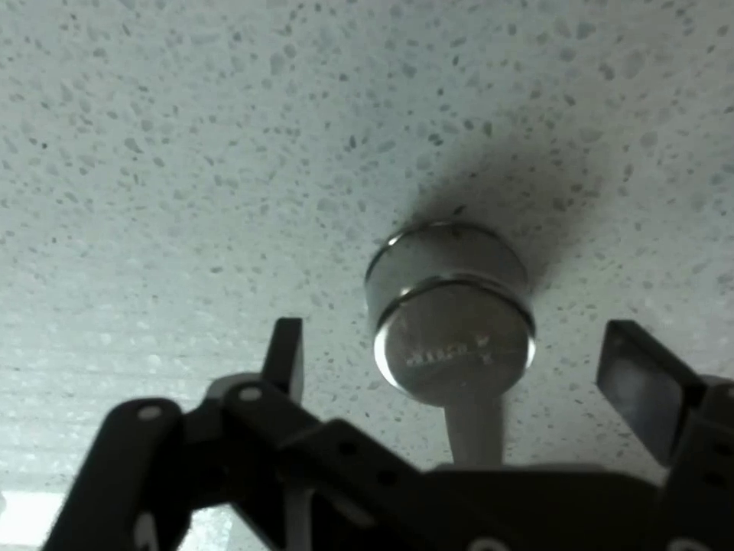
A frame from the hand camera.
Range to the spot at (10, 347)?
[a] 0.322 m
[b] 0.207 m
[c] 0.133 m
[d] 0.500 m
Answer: [b]
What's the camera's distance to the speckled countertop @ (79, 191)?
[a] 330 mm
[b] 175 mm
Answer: [b]
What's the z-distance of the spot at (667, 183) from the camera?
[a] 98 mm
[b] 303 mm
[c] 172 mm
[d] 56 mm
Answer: [c]
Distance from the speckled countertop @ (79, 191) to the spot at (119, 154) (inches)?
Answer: 0.8 in
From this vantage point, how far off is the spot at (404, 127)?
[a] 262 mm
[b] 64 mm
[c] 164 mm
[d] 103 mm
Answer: [c]
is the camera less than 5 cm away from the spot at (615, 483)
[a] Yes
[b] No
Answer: [b]
